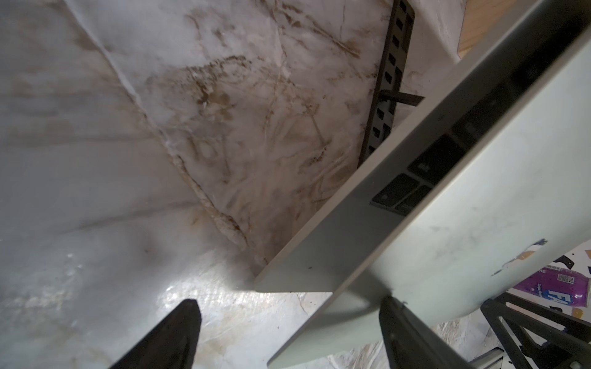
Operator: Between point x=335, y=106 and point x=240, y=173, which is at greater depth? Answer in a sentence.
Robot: The more distant is point x=335, y=106.
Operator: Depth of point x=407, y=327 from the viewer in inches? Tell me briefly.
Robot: About 2.9 in.
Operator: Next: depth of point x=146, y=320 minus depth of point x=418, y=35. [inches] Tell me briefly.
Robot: Close to -4.4 in.
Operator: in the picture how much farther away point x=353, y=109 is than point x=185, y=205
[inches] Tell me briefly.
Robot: Around 2.5 in deeper.
